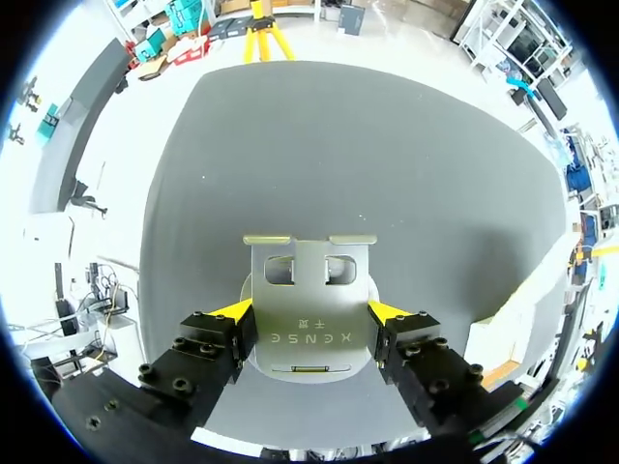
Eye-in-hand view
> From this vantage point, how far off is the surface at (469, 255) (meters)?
0.241
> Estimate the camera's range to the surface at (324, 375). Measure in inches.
3.8
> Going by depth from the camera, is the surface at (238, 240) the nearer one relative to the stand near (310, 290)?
nope
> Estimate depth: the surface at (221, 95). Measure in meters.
0.271
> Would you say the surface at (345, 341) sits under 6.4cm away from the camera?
nope
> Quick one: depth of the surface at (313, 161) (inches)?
10.0
